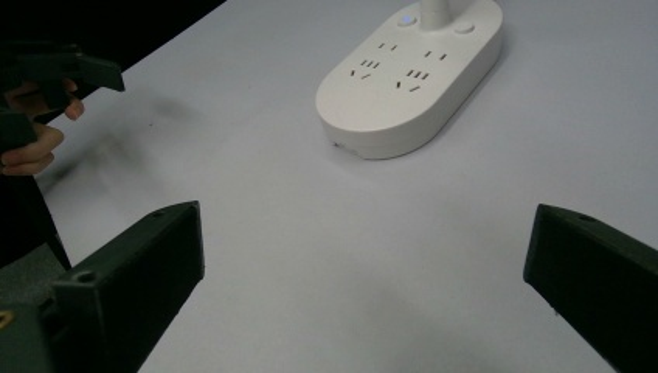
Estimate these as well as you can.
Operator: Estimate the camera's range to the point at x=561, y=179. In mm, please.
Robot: 194 mm.
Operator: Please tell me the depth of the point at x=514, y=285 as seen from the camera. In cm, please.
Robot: 17.0 cm.
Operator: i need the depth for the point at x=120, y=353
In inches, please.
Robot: 2.4 in.
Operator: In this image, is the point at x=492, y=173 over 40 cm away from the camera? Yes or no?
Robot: No.
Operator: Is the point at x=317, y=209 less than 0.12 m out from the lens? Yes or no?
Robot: No.
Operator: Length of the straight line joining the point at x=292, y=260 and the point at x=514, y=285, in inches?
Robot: 5.0 in.
